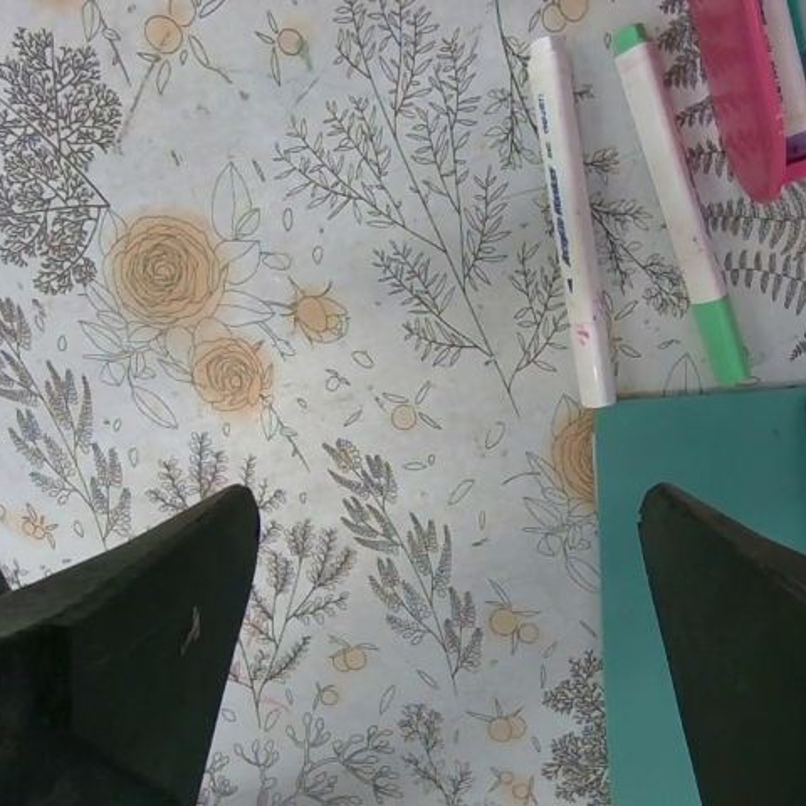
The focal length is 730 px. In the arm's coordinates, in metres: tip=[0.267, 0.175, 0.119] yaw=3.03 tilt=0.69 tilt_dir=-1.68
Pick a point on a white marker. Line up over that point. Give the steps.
White marker: pixel (551, 74)
Spot straight below the gripper: (452, 402)
Gap right in the picture ≈ 0.033 m
Gap up in the picture ≈ 0.107 m
Picture right, in the arm's axes = (cos(yaw), sin(yaw)) = (cos(3.03), sin(3.03)) = (-0.994, 0.111)
Picture up, in the arm's axes = (-sin(yaw), cos(yaw)) = (-0.111, -0.994)
Move = gap right · picture right + gap up · picture up = 0.033 · (-0.994, 0.111) + 0.107 · (-0.111, -0.994) = (-0.045, -0.103) m
Goal = tip + move = (0.267, 0.175) + (-0.045, -0.103) = (0.222, 0.072) m
Distance to move = √((-0.045)² + (-0.103)²) = 0.112 m
Lined up before moving (within 0.02 m)? 0.112 ≥ 0.02, so no
